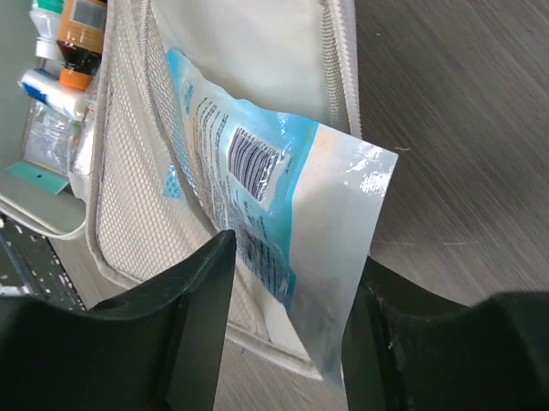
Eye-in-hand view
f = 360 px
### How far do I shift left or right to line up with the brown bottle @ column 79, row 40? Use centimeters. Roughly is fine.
Left 19 centimeters

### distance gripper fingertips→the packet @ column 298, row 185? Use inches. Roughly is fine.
2 inches

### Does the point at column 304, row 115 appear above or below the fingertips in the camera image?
Above

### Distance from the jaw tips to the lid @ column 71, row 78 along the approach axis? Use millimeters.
227 millimeters

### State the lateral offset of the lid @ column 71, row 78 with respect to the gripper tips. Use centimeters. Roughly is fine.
Left 21 centimeters

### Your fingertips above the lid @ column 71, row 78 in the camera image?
No

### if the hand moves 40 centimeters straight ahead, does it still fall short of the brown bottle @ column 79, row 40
No

